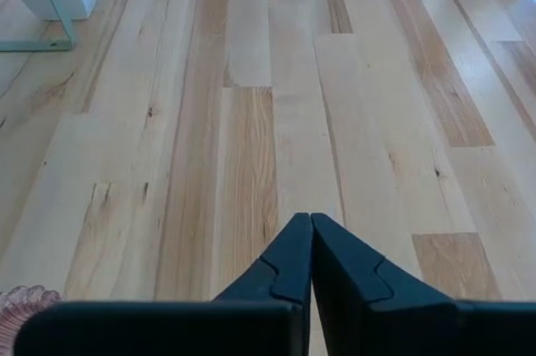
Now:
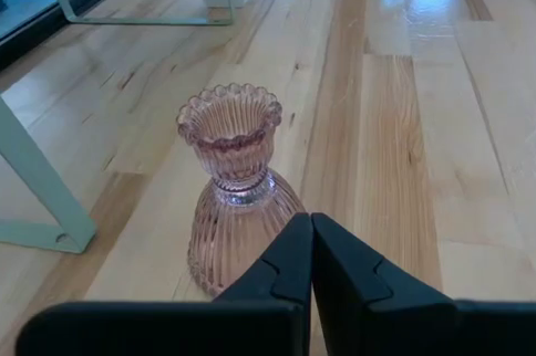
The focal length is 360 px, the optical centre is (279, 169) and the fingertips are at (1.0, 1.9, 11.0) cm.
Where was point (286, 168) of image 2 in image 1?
[138, 266]
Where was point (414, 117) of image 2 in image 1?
[271, 174]
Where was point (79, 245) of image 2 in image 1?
out of view
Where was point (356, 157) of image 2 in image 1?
[211, 240]
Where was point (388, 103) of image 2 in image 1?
[245, 156]
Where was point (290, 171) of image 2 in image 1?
[142, 270]
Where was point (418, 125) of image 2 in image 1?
[273, 184]
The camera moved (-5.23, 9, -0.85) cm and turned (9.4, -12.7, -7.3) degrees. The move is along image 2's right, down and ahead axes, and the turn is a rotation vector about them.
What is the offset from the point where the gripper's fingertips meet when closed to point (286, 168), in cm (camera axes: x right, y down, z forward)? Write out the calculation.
In image 1: (138, 266)
Lens distortion: small
Without the rotation = (138, 266) rotated by (-9.4, 12.7, 7.3) degrees = (204, 310)
Disparity in y = 310 − 168 = 142 px
Pixels from centre = 310 − 169 = 141 px
Depth = (focal length × move down − pixels from centre × move ahead) / disparity = (360 × 9 − 141 × (-0.85)) / 142 = (3240 − (-119.85)) / 142 = 3359.85 / 142 = 23.7 cm
Right of the camera = (x − centre x) × depth / focal length = (286 − 279) × 23.7 / 360 = 0.5 cm
Down from the camera = (y − centre y) × depth / focal length = (168 − 169) × 23.7 / 360 = -0.1 cm
Offset = (right, down, depth) − fingertips = (0.5, -0.1, 23.7) − (1.0, 1.9, 11.0) = (-0.5, -2.0, 12.7) cm
Between the fingers? no
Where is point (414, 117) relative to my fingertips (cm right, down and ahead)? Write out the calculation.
In image 1: (271, 174)
Lens distortion: small
Without the rotation = (271, 174) rotated by (-9.4, 12.7, 7.3) degrees = (348, 239)
Disparity in y = 239 − 117 = 122 px
Pixels from centre = 239 − 169 = 70 px
Depth = (focal length × move down − pixels from centre × move ahead) / disparity = (360 × 9 − 70 × (-0.85)) / 122 = (3240 − (-59.5)) / 122 = 3299.5 / 122 = 27.0 cm
Right of the camera = (x − centre x) × depth / focal length = (414 − 279) × 27.0 / 360 = 10.1 cm
Down from the camera = (y − centre y) × depth / focal length = (117 − 169) × 27.0 / 360 = -3.9 cm
Offset = (right, down, depth) − fingertips = (10.1, -3.9, 27.0) − (1.0, 1.9, 11.0) = (9.1, -5.8, 16.0) cm
Between the fingers? no
